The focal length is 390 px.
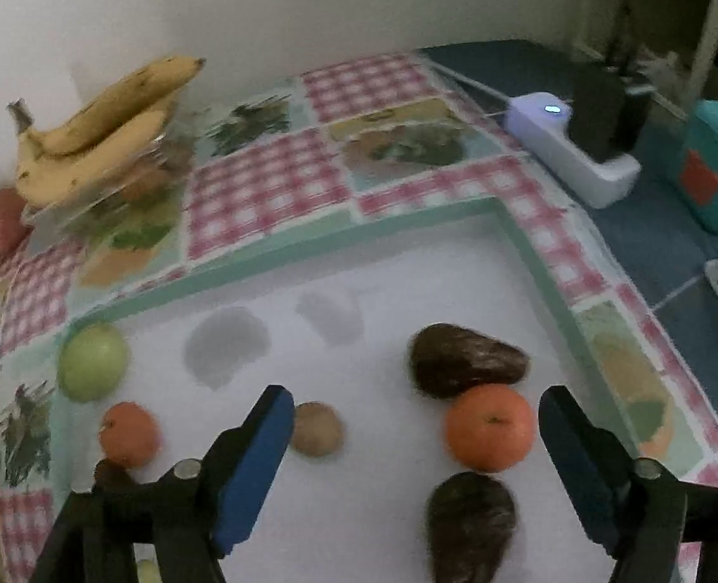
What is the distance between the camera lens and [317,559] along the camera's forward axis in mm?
148

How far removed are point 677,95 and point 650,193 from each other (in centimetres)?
21.9

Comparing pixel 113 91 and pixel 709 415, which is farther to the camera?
pixel 113 91

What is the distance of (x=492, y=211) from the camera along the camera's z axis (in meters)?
0.21

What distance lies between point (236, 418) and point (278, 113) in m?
0.30

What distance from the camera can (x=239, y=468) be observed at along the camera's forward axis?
0.08m

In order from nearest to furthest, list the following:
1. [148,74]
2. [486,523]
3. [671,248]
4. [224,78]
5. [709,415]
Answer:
[486,523], [709,415], [671,248], [148,74], [224,78]

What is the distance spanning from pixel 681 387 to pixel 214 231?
12.62 inches

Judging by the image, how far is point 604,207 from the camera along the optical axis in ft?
0.78

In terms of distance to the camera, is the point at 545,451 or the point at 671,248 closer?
the point at 545,451

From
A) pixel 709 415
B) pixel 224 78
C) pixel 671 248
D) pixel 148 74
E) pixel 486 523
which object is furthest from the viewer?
pixel 224 78

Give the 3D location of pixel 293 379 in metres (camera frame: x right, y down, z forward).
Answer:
(-0.035, 0.046, 0.199)

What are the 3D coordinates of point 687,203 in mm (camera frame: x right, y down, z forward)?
(262, -73, 224)

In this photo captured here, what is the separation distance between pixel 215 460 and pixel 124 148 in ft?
0.99

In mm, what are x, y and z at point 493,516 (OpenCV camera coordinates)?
(48, 86, 122)

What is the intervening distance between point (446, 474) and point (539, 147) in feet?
0.80

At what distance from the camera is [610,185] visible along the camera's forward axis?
0.22 metres

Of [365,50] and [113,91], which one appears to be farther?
[365,50]

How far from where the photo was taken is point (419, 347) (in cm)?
17.0

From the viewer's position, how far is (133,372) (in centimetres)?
21.5

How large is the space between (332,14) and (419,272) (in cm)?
33.7

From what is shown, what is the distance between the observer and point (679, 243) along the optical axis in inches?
8.19

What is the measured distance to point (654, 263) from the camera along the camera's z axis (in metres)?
0.20
